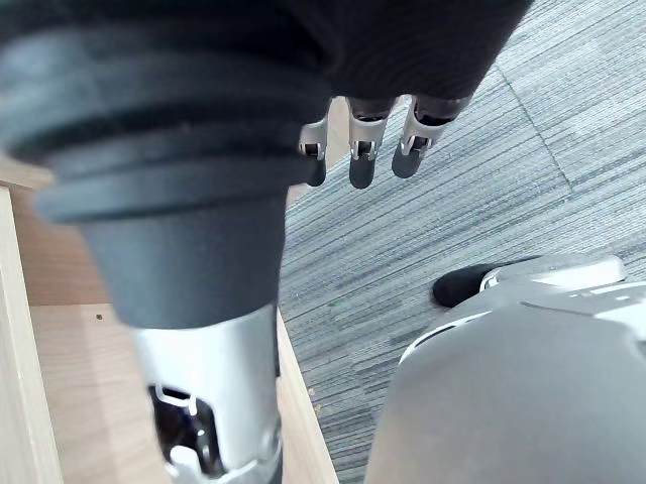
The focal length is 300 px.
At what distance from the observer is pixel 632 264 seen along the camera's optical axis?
1.539 feet

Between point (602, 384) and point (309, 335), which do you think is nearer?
point (602, 384)

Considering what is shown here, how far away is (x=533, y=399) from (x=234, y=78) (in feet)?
0.317

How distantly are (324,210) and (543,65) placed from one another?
1.595 ft

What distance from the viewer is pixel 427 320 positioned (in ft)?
1.896

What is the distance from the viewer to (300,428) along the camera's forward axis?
23.85 inches

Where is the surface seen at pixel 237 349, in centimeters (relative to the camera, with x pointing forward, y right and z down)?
(5.3, -1.4, 1.7)

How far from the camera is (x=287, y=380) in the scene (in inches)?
25.08

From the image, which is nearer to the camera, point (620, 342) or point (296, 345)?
point (620, 342)

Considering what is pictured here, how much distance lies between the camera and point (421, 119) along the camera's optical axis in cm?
12.3

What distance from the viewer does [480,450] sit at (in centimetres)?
7.3

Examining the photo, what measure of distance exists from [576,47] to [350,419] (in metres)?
0.812

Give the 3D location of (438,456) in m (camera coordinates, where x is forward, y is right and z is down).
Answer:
(0.079, 0.032, 0.053)

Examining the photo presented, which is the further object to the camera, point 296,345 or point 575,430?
point 296,345

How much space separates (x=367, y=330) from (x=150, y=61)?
624 millimetres

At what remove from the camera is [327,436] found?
24.74 inches

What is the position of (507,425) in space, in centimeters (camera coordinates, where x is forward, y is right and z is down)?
(7.5, 4.8, 4.3)

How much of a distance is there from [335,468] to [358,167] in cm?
64.6

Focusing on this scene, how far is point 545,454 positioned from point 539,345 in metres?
0.034

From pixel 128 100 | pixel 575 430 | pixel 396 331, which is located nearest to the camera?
pixel 128 100

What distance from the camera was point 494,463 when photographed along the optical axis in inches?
2.71

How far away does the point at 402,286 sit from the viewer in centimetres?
60.2

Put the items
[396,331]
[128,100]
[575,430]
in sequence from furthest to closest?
[396,331] > [575,430] > [128,100]
